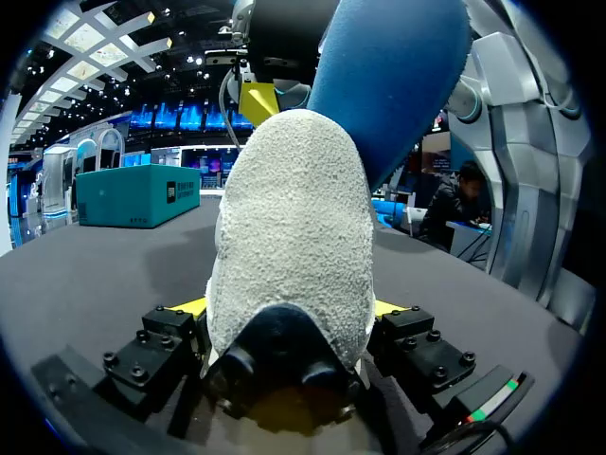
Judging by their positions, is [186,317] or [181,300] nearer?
[186,317]

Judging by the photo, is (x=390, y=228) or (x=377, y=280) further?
(x=390, y=228)

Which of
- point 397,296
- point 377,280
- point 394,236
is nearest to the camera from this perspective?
point 397,296

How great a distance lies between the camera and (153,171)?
1.105ft

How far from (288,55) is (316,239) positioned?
0.595 feet

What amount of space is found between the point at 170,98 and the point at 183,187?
231.75 inches

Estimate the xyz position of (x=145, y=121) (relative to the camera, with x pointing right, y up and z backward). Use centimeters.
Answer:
(-436.3, 303.5, -394.8)

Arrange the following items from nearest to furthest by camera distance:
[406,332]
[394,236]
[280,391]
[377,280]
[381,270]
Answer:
[280,391] < [406,332] < [377,280] < [381,270] < [394,236]

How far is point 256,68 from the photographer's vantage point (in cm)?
13.3

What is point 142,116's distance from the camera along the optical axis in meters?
3.861

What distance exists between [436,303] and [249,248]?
21.3 centimetres

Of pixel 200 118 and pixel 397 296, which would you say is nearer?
pixel 397 296

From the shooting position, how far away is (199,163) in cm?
479.2

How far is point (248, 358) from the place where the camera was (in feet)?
0.136

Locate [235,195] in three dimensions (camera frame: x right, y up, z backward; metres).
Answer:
(-0.016, 0.008, -0.049)

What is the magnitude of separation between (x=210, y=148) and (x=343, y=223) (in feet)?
18.506

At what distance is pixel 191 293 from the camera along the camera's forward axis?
0.550 feet

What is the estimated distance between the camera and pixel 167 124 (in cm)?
418.9

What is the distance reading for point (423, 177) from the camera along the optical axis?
3948mm

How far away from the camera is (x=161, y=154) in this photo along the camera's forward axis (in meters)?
4.392

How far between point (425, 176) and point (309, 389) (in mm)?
5038

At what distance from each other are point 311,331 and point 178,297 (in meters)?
0.167

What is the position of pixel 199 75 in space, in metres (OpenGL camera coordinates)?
(-2.708, 4.223, -3.897)
